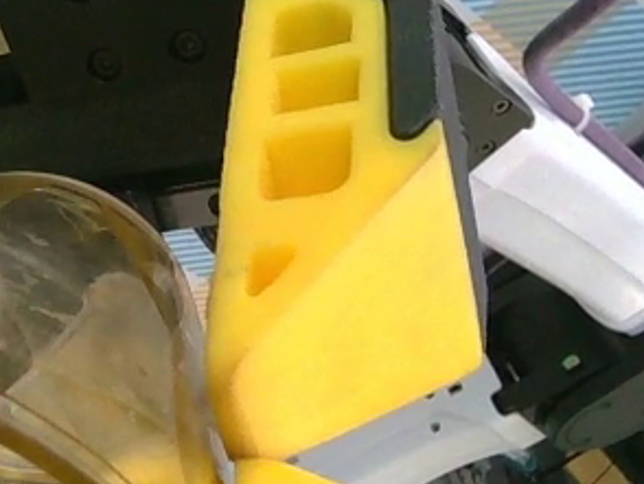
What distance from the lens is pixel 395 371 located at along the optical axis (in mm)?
98

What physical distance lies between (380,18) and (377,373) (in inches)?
1.78

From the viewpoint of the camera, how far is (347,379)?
94mm

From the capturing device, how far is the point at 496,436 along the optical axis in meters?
0.463

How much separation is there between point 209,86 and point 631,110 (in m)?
0.692

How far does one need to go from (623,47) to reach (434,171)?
0.698 metres

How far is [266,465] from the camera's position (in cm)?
8.8

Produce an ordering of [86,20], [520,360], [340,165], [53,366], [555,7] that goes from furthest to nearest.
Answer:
1. [555,7]
2. [520,360]
3. [86,20]
4. [340,165]
5. [53,366]

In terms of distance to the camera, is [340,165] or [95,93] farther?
[95,93]

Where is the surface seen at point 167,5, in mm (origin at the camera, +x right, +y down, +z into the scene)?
(-26, -41, 144)

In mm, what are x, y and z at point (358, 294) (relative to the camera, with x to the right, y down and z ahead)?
(4, 5, 92)

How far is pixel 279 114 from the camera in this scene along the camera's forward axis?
10.3 centimetres

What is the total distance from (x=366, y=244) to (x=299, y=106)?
26mm

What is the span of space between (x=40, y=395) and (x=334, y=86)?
0.055 metres

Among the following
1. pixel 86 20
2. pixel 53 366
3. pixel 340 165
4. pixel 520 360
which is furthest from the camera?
pixel 520 360

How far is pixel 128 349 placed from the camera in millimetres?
90

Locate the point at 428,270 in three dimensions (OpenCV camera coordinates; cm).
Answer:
(1.1, 0.3, 9.7)

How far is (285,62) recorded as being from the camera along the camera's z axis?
10.9cm

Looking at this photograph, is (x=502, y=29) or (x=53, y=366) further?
(x=502, y=29)

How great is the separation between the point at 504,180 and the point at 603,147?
0.244ft

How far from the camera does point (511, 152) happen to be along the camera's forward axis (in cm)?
30.3

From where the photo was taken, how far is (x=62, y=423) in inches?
2.70

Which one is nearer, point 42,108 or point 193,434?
point 193,434
